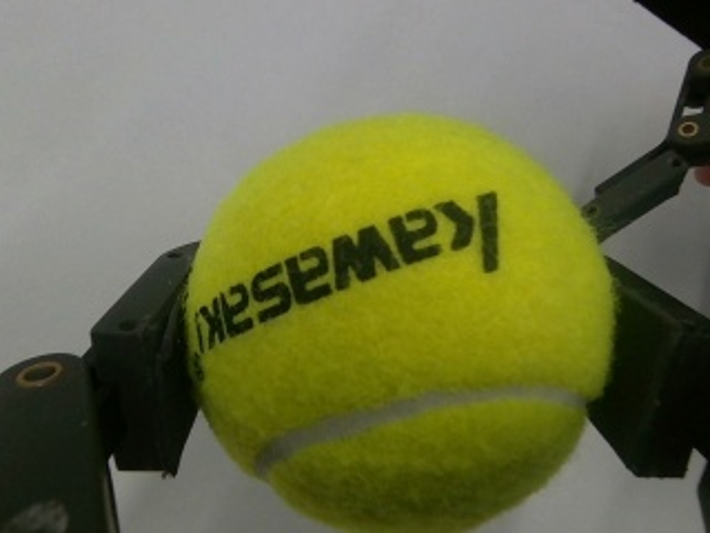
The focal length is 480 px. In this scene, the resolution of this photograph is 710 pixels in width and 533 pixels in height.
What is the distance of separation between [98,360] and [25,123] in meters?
0.131

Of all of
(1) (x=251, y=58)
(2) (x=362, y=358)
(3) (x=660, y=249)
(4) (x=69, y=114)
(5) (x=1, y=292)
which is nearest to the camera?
(2) (x=362, y=358)

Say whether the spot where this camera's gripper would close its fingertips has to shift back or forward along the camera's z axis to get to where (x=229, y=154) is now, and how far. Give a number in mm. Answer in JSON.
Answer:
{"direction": "forward", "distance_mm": 65}

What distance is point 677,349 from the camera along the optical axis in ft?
0.231

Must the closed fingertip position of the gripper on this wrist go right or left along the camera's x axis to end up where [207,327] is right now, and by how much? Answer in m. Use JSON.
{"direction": "left", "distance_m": 0.021}

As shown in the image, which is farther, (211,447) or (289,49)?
(289,49)

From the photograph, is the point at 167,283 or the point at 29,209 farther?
the point at 29,209

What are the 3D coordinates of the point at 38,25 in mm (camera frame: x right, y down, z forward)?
(-115, -88, 167)

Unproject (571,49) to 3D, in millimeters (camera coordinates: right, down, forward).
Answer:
(116, -116, 264)

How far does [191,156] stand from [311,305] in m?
0.142

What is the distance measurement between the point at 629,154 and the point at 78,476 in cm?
27.7

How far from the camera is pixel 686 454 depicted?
75 millimetres

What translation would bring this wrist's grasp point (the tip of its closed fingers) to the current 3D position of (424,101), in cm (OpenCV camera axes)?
(2.7, -7.6, 10.6)

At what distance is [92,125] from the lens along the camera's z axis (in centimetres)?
16.3

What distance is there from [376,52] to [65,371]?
0.643 ft

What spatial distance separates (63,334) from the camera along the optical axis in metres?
0.139

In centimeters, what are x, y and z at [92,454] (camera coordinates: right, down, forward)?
(-2.8, 2.0, 5.0)

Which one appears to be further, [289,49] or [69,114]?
[289,49]

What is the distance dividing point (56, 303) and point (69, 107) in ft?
0.230

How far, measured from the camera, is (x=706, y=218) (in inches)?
10.12

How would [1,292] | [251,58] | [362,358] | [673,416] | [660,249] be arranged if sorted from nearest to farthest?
[362,358]
[673,416]
[1,292]
[251,58]
[660,249]

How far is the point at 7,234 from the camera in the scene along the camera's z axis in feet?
0.469

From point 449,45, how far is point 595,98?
86 mm

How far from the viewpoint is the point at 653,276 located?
231 mm

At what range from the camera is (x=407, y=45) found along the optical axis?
0.225 metres

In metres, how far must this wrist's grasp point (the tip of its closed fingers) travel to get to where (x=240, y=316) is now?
0.062

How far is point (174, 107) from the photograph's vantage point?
0.176 meters
